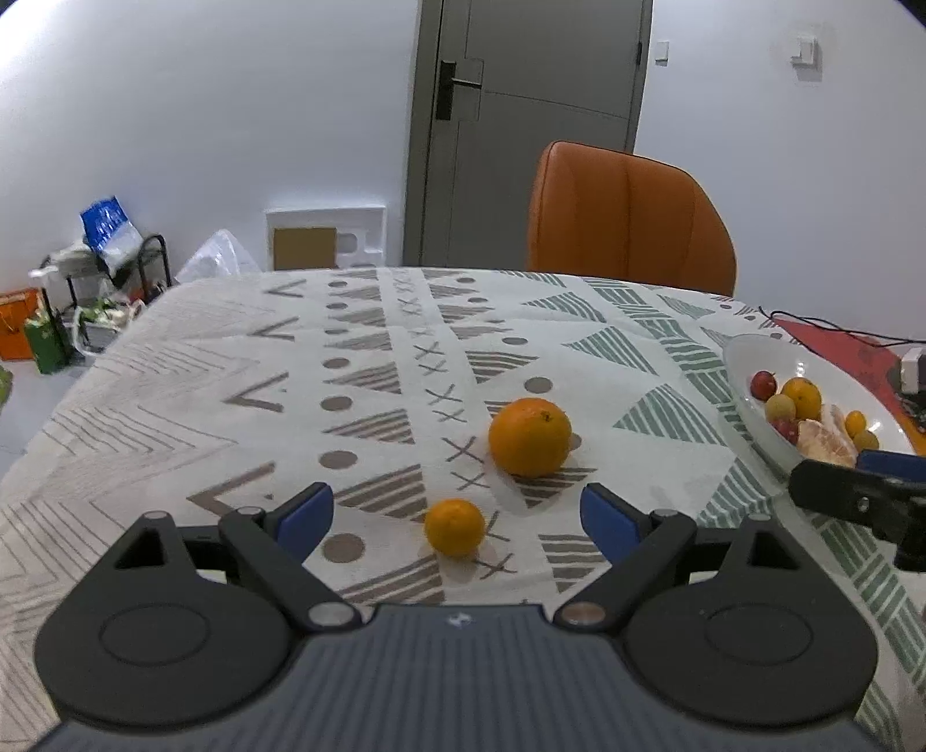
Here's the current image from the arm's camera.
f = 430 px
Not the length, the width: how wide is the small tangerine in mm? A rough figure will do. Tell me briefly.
About 25 millimeters across.
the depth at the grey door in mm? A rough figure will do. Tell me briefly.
1363 millimeters, roughly.
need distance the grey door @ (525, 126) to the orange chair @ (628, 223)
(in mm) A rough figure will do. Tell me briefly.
~927 millimeters
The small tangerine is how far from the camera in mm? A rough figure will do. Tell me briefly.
The camera is 164 millimeters from the small tangerine.
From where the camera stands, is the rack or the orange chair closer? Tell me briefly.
I'd say the orange chair.
